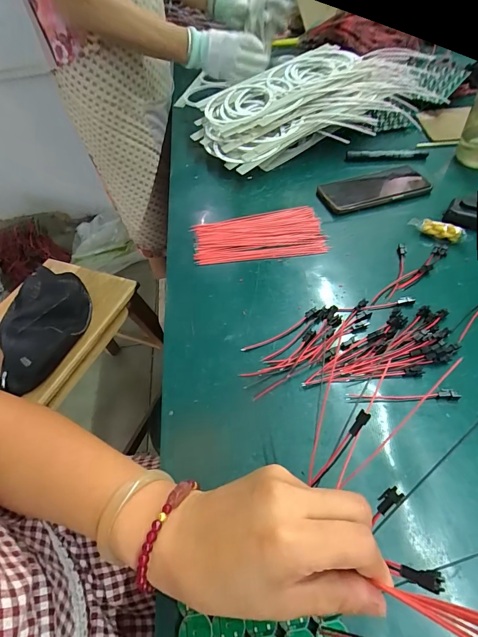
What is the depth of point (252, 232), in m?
0.487
